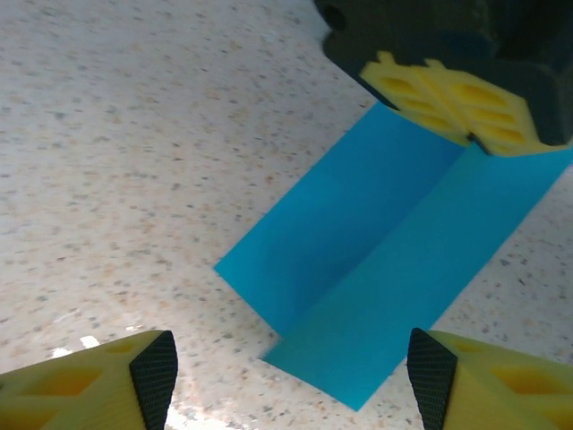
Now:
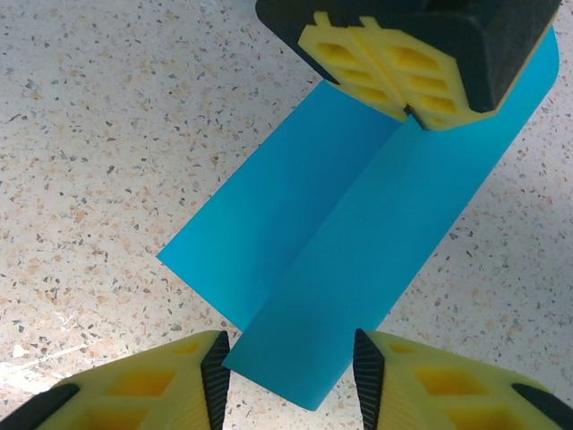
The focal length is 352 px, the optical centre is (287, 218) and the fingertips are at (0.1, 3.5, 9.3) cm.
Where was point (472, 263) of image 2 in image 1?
[525, 292]
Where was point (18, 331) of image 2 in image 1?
[92, 327]
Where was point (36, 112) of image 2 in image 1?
[115, 134]
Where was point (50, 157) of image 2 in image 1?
[126, 174]
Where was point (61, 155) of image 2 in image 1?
[135, 173]
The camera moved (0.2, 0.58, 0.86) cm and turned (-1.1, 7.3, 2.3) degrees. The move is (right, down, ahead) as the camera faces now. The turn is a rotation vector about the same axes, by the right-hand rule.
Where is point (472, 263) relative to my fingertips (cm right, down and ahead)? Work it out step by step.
Match in image 1: (525, 292)
Lens distortion: small
Without the rotation = (525, 292) rotated by (1.1, -7.3, -2.3) degrees = (466, 272)
Shift in y = 272 - 263 = 9 px, too small to triangulate
Depth ≈ 17.7 cm
Right of the camera = (x - centre x) · depth / focal length = (472 - 287) · 17.7 / 352 = 9.3 cm
Down from the camera = (y - centre y) · depth / focal length = (263 - 218) · 17.7 / 352 = 2.3 cm
Offset = (right, down, depth) - fingertips = (9.3, 2.3, 17.7) - (0.1, 3.5, 9.3) = (9.2, -1.2, 8.4) cm
Is that point where the fingertips would close? no
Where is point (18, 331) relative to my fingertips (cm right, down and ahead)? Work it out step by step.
Match in image 1: (92, 327)
Lens distortion: small, but the parallax is too slight for a reliable depth
Depth ≈ 14.4 cm
Right of the camera ≈ -11.2 cm
Down from the camera ≈ 4.7 cm
Offset = (right, down, depth) - fingertips = (-11.2, 4.7, 14.4) - (0.1, 3.5, 9.3) = (-11.3, 1.2, 5.1) cm
Is that point where the fingertips would close? no
